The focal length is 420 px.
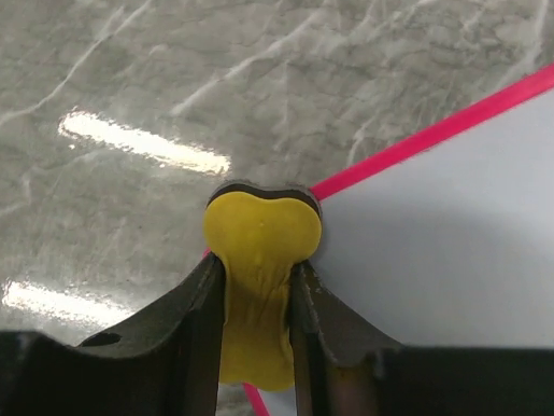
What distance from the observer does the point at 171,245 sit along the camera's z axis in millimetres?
188

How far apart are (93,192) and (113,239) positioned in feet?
0.074

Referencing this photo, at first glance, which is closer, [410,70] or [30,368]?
[30,368]

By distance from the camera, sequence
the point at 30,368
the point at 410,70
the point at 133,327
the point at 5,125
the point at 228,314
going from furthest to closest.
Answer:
1. the point at 410,70
2. the point at 5,125
3. the point at 228,314
4. the point at 133,327
5. the point at 30,368

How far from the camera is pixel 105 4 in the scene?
0.183 m

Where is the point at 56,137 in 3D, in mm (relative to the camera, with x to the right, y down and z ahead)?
(-95, -30, 181)

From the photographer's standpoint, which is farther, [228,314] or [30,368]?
[228,314]

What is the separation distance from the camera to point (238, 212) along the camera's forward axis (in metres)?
0.127

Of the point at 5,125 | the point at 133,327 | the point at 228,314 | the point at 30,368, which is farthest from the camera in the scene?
the point at 5,125

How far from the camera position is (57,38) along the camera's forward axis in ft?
0.593

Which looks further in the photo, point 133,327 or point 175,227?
point 175,227

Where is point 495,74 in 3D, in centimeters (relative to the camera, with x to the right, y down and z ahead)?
(10.8, -6.6, 20.8)

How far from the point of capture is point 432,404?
1.24 inches

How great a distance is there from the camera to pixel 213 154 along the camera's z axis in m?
0.190

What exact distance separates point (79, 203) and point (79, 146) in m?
0.025

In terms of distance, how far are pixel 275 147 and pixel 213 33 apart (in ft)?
0.189

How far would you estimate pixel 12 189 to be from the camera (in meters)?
0.179

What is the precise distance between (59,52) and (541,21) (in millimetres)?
230

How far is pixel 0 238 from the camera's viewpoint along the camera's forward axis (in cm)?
17.9

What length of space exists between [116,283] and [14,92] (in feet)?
0.304

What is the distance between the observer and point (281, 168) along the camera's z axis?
0.637 ft

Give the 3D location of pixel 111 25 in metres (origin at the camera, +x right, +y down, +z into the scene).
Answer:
(-0.072, -0.079, 0.184)

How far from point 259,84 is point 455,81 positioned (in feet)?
0.315
